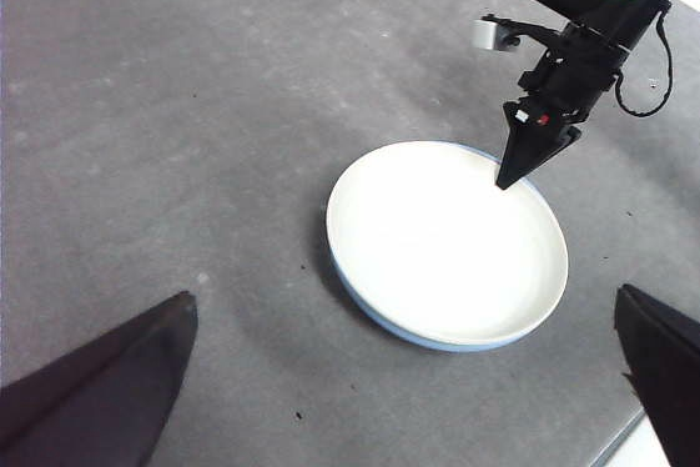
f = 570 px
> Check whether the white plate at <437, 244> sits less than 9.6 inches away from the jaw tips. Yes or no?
no
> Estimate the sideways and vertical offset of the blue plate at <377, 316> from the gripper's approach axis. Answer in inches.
1.0 inches to the left; 7.3 inches down
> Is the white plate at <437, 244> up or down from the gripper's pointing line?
down
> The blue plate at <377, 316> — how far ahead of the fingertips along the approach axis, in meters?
0.258 meters
